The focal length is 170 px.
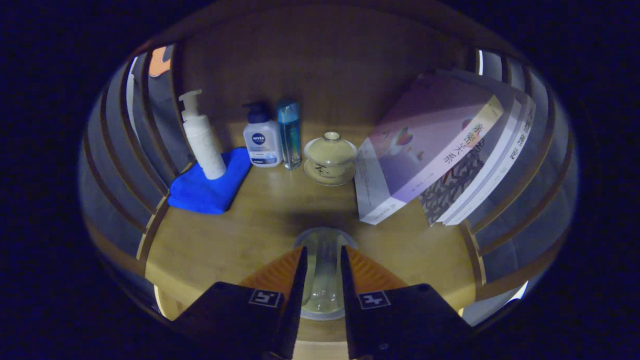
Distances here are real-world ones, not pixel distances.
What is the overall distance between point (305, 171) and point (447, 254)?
0.27 metres

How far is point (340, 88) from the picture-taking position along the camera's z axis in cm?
21.6

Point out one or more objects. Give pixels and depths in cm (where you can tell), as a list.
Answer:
- tabletop (262, 221): 21.8 cm
- clear glass cup (322, 289)

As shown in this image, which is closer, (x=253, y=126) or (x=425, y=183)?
(x=425, y=183)

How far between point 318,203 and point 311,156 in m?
0.08

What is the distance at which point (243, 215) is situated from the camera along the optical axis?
22.2 cm

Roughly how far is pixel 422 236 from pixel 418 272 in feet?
0.20

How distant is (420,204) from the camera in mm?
240

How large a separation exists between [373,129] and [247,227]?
265 mm

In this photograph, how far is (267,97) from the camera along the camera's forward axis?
23.1 centimetres

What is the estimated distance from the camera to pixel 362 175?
0.25 meters

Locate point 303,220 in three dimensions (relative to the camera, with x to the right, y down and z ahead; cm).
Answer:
(-2.3, 6.3, 22.4)

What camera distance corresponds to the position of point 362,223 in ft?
0.72

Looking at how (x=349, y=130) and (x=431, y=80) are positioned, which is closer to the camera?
(x=431, y=80)

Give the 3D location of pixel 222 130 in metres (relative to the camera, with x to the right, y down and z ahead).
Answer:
(-0.193, -0.112, 0.277)

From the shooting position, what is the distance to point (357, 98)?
0.23 meters

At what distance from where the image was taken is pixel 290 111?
21.8 cm

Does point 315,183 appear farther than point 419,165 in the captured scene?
Yes
